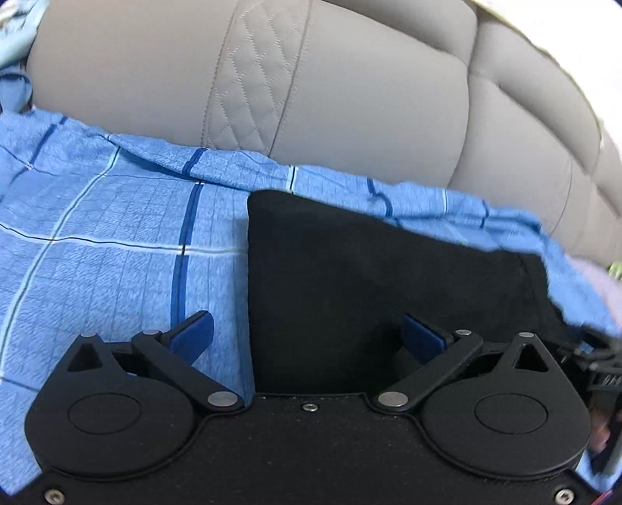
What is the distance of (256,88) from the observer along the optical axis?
10.42 inches

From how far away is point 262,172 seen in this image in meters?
0.276

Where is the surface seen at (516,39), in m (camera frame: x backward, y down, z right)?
(-0.320, -0.380, 0.378)

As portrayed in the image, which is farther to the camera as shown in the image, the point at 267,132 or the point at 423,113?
the point at 423,113

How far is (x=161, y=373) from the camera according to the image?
70 millimetres

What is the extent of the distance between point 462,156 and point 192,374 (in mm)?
458

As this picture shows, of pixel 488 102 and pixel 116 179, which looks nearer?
pixel 116 179

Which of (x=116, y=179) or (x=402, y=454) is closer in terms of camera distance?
(x=402, y=454)

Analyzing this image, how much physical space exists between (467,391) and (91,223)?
22.2cm

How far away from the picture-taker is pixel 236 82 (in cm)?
25.7

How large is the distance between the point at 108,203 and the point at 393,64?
33.8 cm

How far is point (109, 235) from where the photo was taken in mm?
157

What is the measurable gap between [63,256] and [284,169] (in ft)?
0.717

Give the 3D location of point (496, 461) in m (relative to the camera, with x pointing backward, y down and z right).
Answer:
(-0.035, 0.040, 0.035)

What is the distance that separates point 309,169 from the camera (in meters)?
0.304

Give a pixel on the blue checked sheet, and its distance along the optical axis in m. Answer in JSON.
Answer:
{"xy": [108, 241], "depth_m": 0.154}

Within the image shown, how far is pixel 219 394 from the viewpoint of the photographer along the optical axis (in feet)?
0.206

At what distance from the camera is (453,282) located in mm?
178
